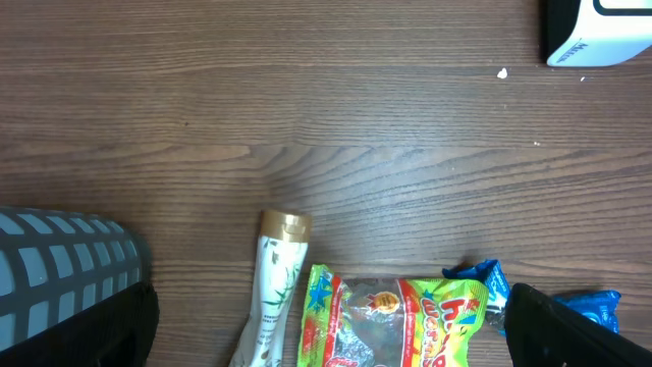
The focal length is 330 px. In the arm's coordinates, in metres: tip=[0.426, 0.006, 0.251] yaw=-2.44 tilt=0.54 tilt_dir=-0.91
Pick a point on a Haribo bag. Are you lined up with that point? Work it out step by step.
Haribo bag: at (388, 322)
Spot straight below the gripper: (321, 236)
Offset right in the picture ≈ 0.062 m
Offset up in the picture ≈ -0.076 m
Picture right, in the arm's axes = (cos(yaw), sin(yaw)) = (cos(-2.44), sin(-2.44)) = (-0.764, -0.645)
Picture up, in the arm's axes = (-sin(yaw), cos(yaw)) = (0.645, -0.764)
Move = offset right × picture right + offset up × picture up = 0.062 × (-0.764, -0.645) + (-0.076) × (0.645, -0.764) = (-0.096, 0.018) m
New position = tip + move = (0.426, 0.006) + (-0.096, 0.018) = (0.330, 0.024) m
Length of the move = √((-0.096)² + 0.018²) = 0.098 m
Lined up (within 0.02 m)? 0.098 ≥ 0.02, so no
